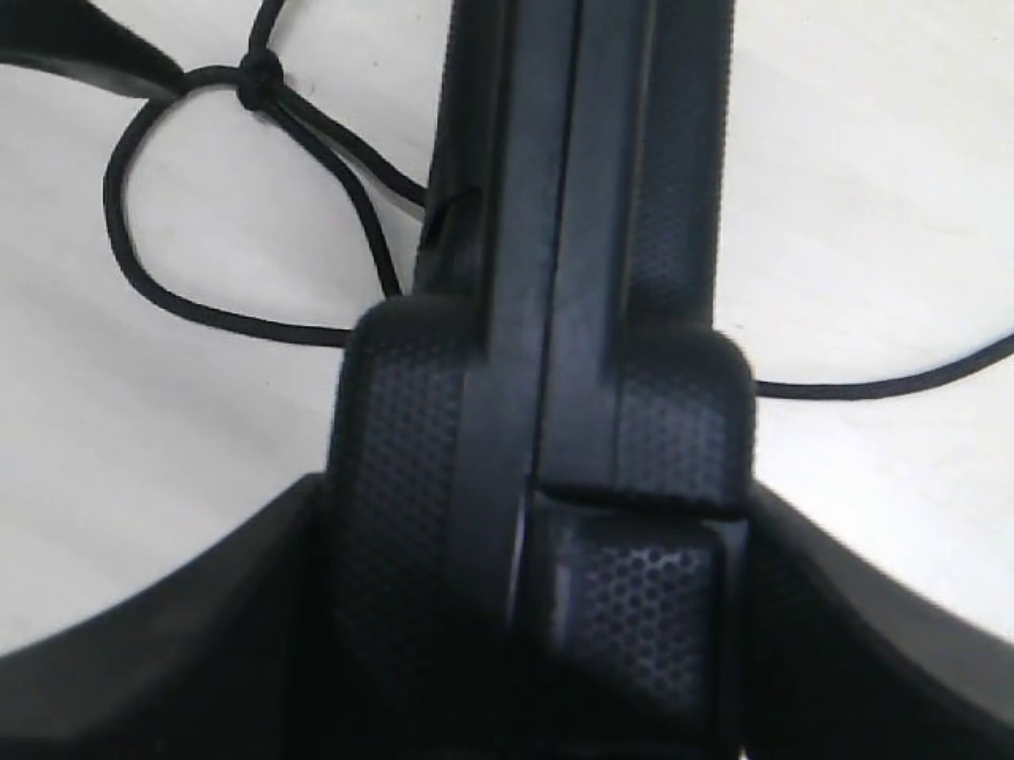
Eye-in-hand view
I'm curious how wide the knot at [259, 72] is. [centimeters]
1.7 centimeters.
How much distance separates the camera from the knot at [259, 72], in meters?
0.312 meters.
